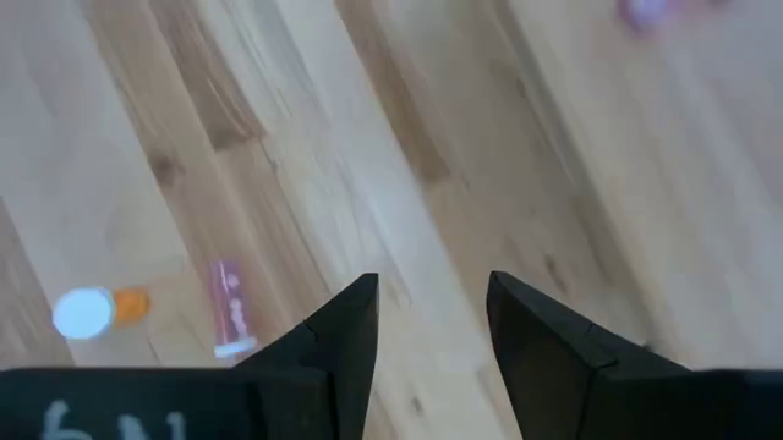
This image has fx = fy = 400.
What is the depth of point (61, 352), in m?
0.246
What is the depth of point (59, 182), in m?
0.256
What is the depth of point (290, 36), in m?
0.305
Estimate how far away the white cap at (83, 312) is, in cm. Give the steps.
Real span ≈ 2.5 cm
Opposite edges: (83, 289), (83, 339)
Span in the image = 339 − 289 = 50 px
Distance = focal length × real span ÷ span in the image = 400 × 2.5 ÷ 50 = 20.0 cm
